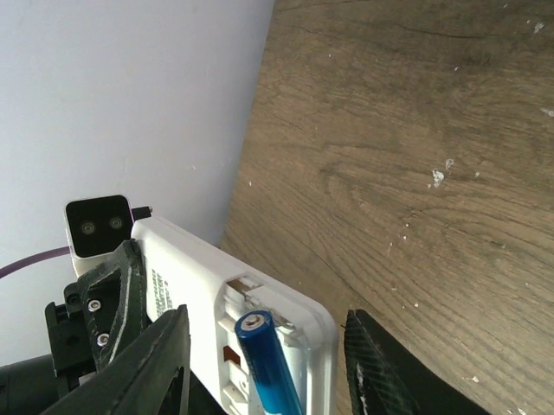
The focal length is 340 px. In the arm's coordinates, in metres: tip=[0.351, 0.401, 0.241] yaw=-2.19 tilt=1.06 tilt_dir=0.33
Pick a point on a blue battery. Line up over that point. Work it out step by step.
Blue battery: pixel (254, 328)
Spot straight below the gripper: (280, 329)
Gap right in the image: about 0.007 m (measured in the arm's xy plane; from this camera angle, the point appears left of the landing spot)
Gap up in the image: about 0.004 m
Image right, in the arm's axes = (cos(yaw), sin(yaw)) = (cos(-2.19), sin(-2.19)) = (-0.580, -0.814)
Image up, in the arm's axes = (-sin(yaw), cos(yaw)) = (0.814, -0.580)
Move = gap right * image right + gap up * image up = 0.007 * (-0.580, -0.814) + 0.004 * (0.814, -0.580) = (-0.001, -0.008) m
Target = tip + move = (0.351, 0.401) + (-0.001, -0.008) = (0.350, 0.393) m
Distance to move = sqrt((-0.001)^2 + (-0.008)^2) = 0.008 m
Lined up already (within 0.02 m)? 0.008 < 0.02, so yes
